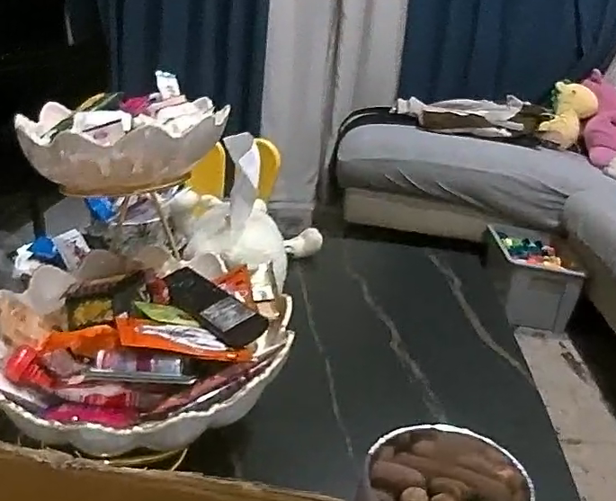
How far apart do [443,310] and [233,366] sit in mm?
425

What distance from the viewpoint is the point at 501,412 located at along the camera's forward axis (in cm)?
54.9

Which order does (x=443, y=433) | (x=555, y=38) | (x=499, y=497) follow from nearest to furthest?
1. (x=499, y=497)
2. (x=443, y=433)
3. (x=555, y=38)

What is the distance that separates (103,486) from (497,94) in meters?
2.54

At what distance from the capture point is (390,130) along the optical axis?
1.87 metres

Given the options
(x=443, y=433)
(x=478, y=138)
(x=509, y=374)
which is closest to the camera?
(x=443, y=433)

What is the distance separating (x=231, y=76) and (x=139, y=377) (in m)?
2.19

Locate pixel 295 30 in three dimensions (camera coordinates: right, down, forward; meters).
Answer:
(-0.048, -0.977, 2.307)

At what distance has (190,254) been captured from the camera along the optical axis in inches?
25.07

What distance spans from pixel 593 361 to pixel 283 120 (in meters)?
1.64

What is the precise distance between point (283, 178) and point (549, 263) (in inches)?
51.95

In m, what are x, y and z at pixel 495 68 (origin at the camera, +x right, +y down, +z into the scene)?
(0.845, -0.869, 2.373)

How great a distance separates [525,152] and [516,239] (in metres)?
0.37

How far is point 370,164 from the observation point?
1.76 metres

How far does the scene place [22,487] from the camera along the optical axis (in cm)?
24.7

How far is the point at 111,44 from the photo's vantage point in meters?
2.35

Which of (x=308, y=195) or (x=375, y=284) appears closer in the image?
(x=375, y=284)

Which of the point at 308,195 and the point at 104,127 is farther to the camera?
the point at 308,195

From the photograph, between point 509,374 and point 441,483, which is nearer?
point 441,483

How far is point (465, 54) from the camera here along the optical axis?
92.99 inches

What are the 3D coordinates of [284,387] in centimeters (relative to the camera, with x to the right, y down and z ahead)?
(-2.4, 14.0, 55.8)

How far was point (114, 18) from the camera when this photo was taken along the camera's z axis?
2304 mm

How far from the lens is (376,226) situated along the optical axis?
1.86m
